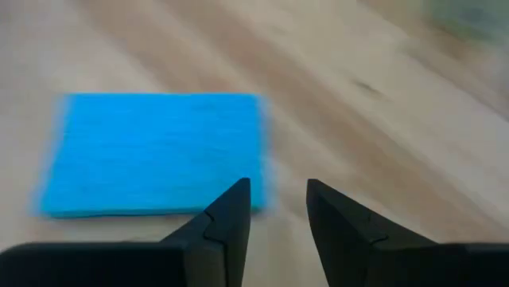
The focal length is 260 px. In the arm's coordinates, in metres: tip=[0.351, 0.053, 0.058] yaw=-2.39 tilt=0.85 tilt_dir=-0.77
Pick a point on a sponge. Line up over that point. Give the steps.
Sponge: pixel (154, 153)
Going straight down, the gripper lands at: (276, 211)
Offset right in the image ≈ -0.064 m
Offset up in the image ≈ 0.024 m
Image right, in the arm's axes = (cos(yaw), sin(yaw)) = (cos(-2.39), sin(-2.39)) = (-0.731, -0.683)
Image up, in the arm's axes = (-sin(yaw), cos(yaw)) = (0.683, -0.731)
Move = offset right × image right + offset up × image up = -0.064 × (-0.731, -0.683) + 0.024 × (0.683, -0.731) = (0.063, 0.026) m
New position = tip + move = (0.351, 0.053) + (0.063, 0.026) = (0.414, 0.079) m
Length of the move = √(0.063² + 0.026²) = 0.068 m
Lined up before moving (within 0.02 m)? 0.068 ≥ 0.02, so no
